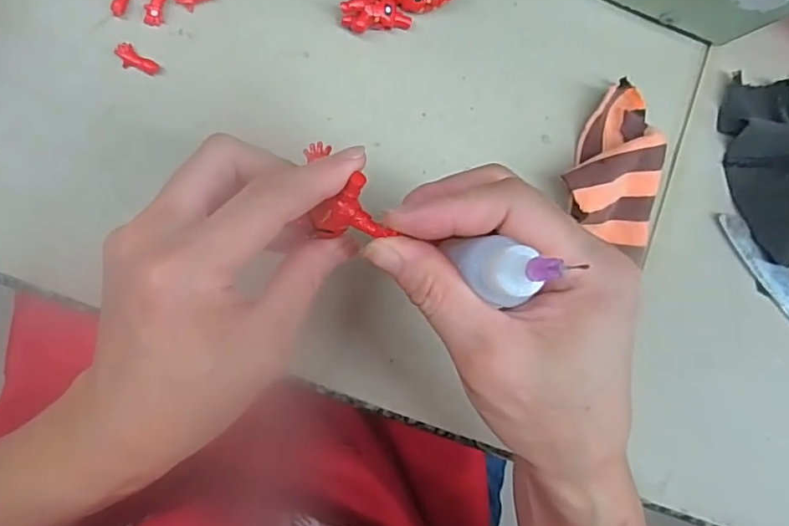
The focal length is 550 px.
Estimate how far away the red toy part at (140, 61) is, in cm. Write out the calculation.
Endpoints: (116, 46), (156, 75)
Actual size ≈ 2.6 cm
Size in pixels = √((156 - 116)² + (75 - 46)²) = 49 px
Distance = focal length × actual size / size in pixels = 550 × 2.6 / 49 = 29.2 cm
